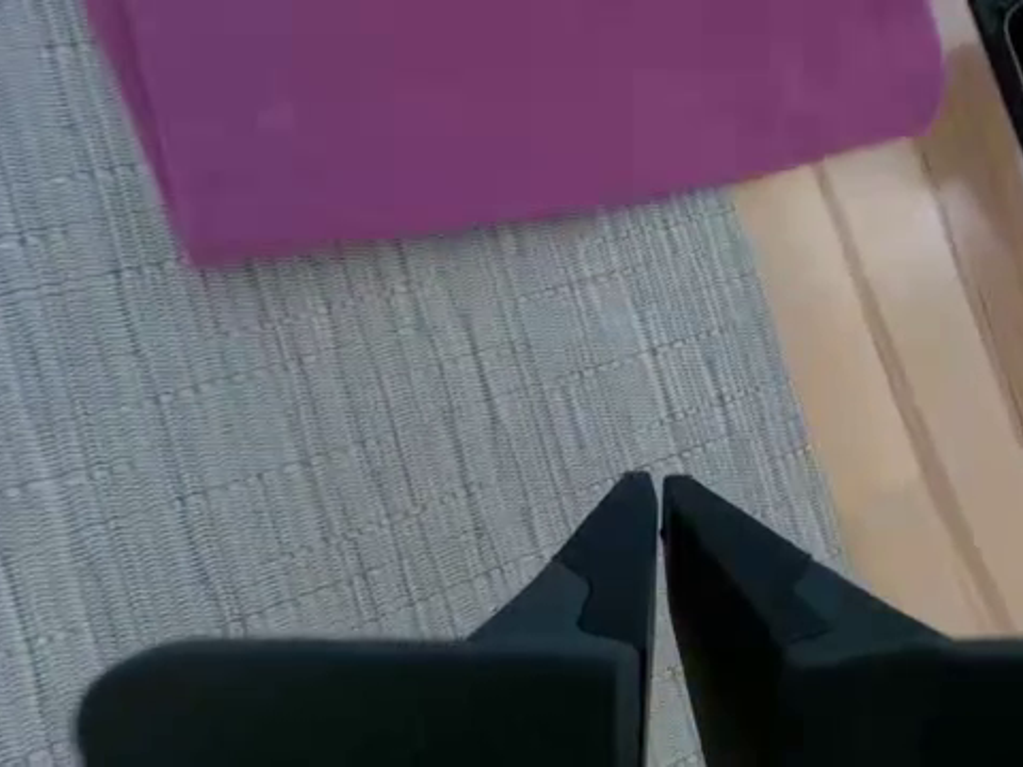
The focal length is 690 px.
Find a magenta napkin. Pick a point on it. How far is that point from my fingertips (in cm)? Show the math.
Where the fingertips would meet: at (668, 510), depth ≈ 11.0 cm
Magenta napkin: at (350, 118), depth ≈ 17.8 cm
Ahead = object depth − fingertip depth = 17.8 − 11.0 = 6.8 cm
Right of the fingertips ≈ -7.6 cm
Down from the fingertips ≈ -9.0 cm
Distance = √(ahead² + right² + down²) = √(6.8² + (-7.6)² + (-9.0)²) = 13.6 cm
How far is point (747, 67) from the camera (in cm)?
21.8
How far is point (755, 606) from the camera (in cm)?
6.4
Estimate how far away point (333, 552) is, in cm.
16.8
